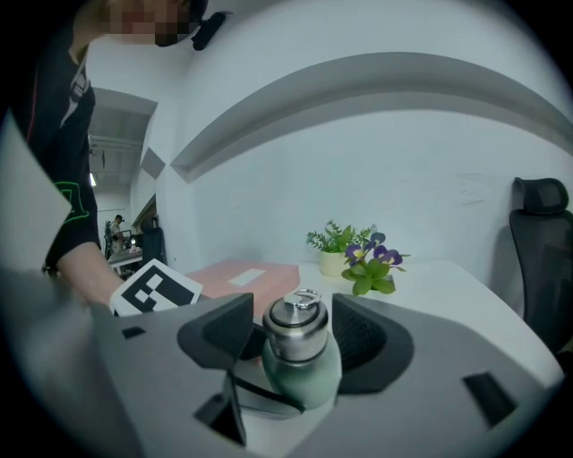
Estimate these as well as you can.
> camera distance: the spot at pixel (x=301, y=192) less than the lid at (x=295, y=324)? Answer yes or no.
No.
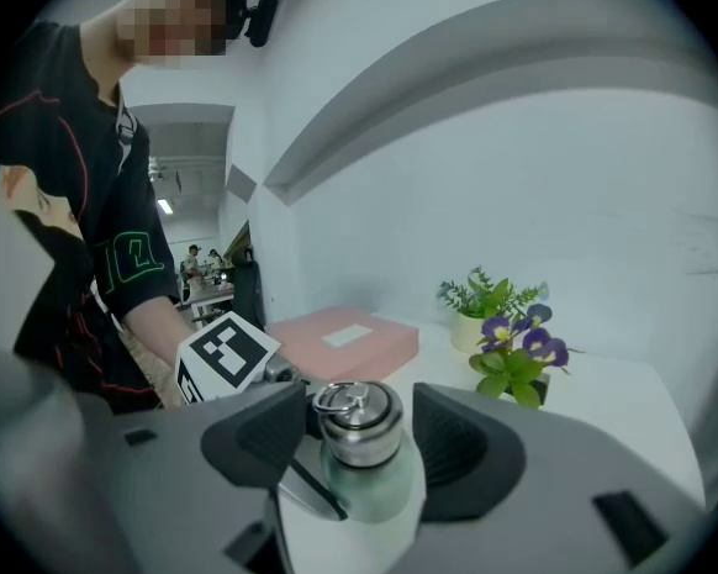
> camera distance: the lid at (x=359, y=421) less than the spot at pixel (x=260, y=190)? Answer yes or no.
Yes.
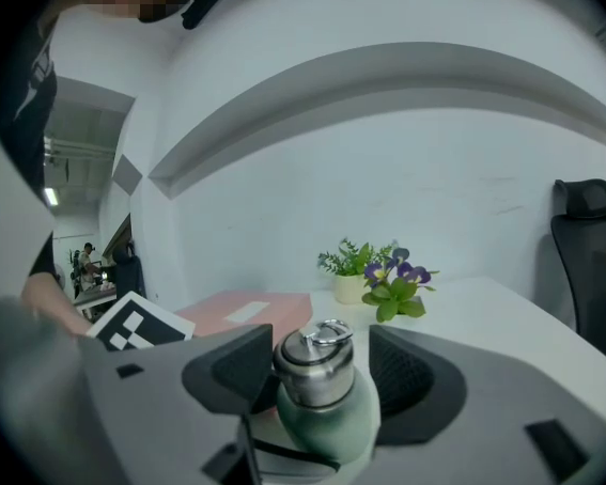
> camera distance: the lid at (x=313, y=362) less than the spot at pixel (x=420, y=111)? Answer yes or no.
Yes.
